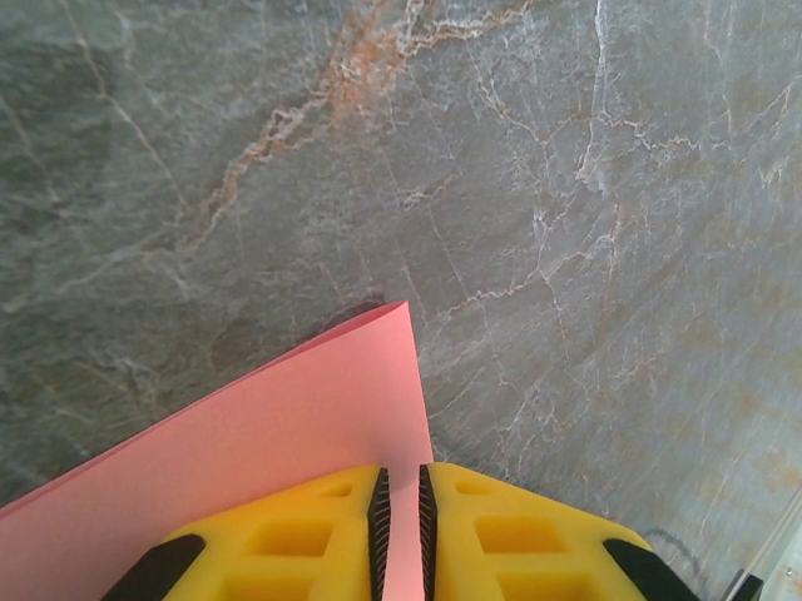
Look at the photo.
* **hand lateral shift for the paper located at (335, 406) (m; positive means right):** -0.011
